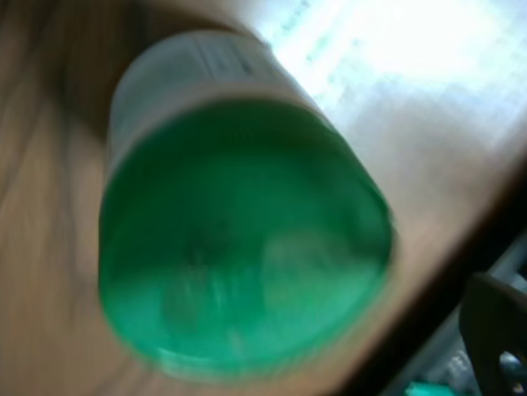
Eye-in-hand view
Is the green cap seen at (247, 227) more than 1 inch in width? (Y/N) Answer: Y
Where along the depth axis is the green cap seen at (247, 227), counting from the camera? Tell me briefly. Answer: Approximately 3.4 inches.
